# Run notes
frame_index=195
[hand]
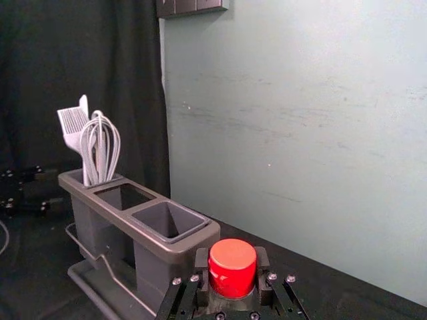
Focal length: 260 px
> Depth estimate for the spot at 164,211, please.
28.1 centimetres
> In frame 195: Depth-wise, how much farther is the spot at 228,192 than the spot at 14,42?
24.3 centimetres
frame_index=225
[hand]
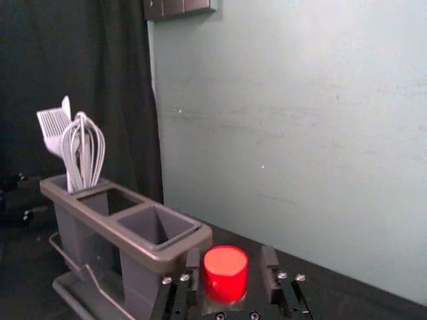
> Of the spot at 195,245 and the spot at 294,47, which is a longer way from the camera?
The spot at 294,47
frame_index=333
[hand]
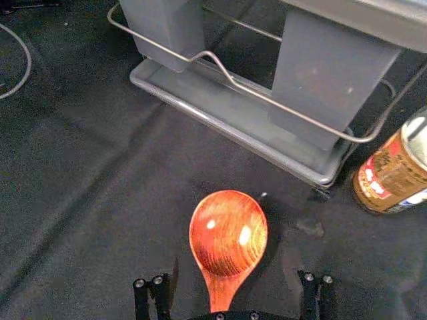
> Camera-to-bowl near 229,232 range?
20.9 centimetres
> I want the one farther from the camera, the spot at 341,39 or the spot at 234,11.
The spot at 234,11
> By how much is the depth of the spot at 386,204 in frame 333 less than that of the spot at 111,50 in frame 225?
63.6 centimetres
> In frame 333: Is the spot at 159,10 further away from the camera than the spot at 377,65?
Yes
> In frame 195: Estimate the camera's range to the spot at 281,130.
74.5 centimetres
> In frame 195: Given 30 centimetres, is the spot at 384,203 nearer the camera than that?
No
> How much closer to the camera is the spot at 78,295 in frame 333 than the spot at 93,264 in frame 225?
11.0 centimetres
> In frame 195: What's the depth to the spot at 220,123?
87.5 centimetres
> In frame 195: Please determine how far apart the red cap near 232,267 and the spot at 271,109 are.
66.4 centimetres
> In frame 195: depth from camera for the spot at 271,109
74.6 centimetres
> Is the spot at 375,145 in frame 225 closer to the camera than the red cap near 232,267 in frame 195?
No
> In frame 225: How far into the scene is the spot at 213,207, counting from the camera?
96.3 centimetres
